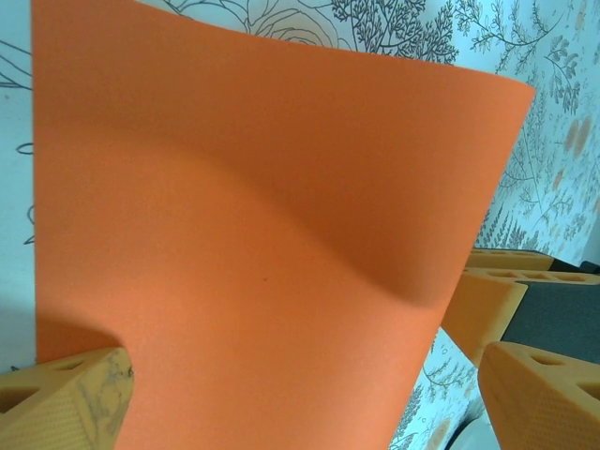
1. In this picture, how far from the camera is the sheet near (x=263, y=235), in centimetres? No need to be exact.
11 cm
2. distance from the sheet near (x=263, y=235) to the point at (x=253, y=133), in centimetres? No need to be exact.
3 cm
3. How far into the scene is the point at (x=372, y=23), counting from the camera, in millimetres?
118 mm
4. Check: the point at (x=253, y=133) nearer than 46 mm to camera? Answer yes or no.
no
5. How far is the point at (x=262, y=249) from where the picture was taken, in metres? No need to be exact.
0.11 m
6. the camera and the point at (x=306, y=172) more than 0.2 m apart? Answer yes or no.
no
